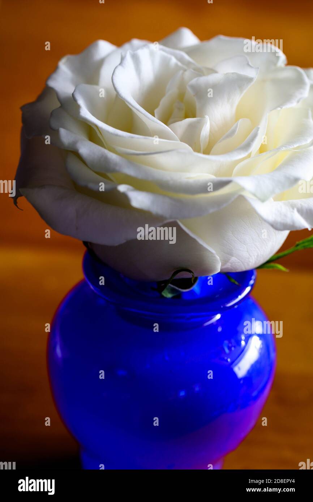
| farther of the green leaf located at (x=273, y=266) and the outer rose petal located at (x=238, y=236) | green leaf |
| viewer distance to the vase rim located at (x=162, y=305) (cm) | 31.6 |
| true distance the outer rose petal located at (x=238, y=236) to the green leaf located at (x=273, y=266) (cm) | 5.2 |
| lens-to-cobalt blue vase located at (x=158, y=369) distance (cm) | 32.4 |
